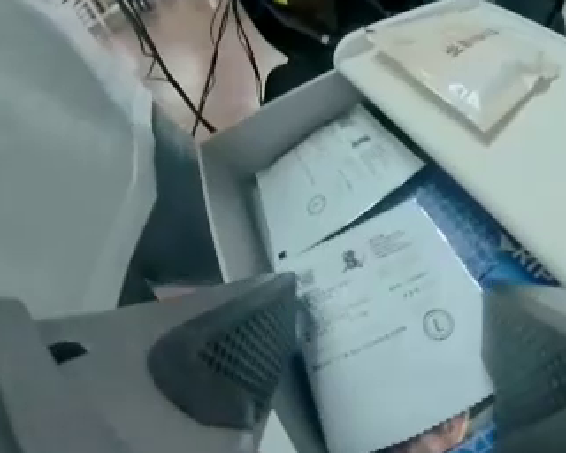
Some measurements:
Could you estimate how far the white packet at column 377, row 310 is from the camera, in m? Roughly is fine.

about 0.11 m

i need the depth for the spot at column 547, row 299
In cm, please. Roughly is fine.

about 6 cm

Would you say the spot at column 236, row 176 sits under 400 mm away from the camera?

yep

